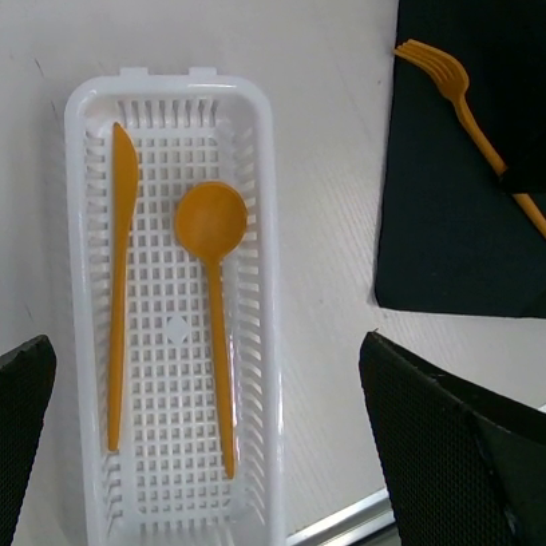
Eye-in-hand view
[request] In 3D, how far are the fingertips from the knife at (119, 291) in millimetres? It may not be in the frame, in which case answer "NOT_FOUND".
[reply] 159 mm
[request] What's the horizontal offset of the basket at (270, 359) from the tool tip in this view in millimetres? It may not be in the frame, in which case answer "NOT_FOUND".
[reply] 35 mm to the right
